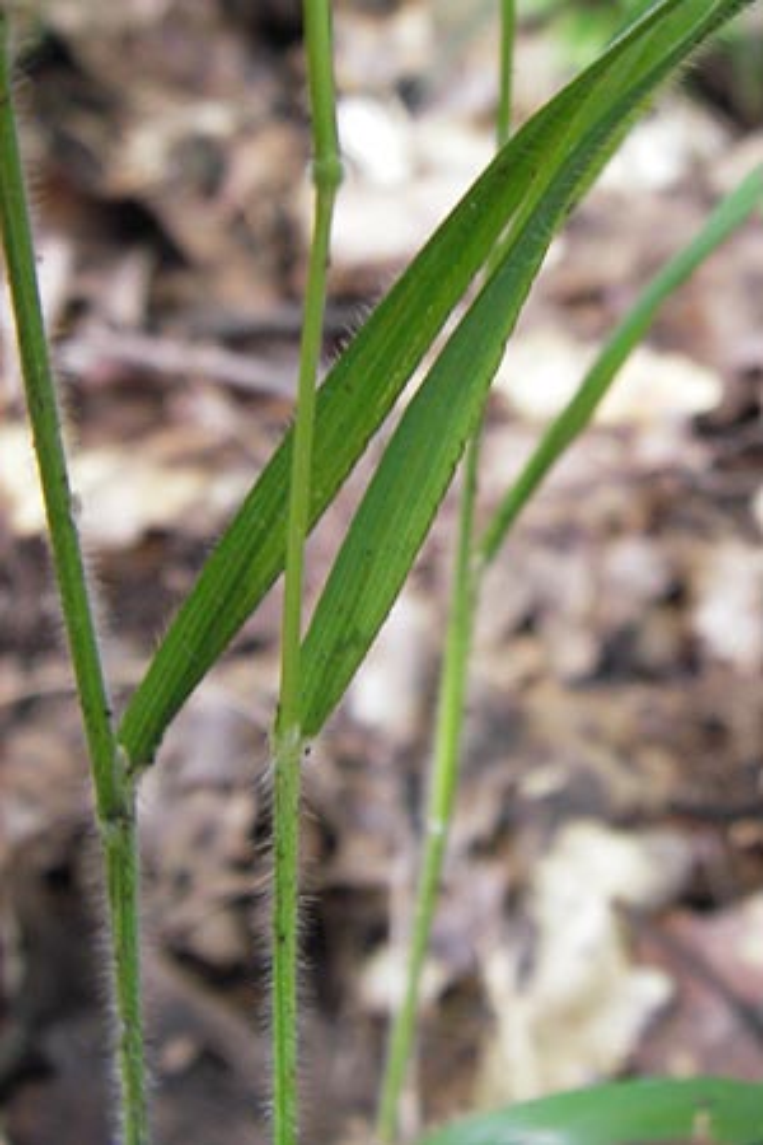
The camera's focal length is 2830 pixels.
will need to grip the pale dry debris @ 578,965, how wide is it
4.1 cm
Camera distance of the pale dry debris @ 578,965?
65.1 cm
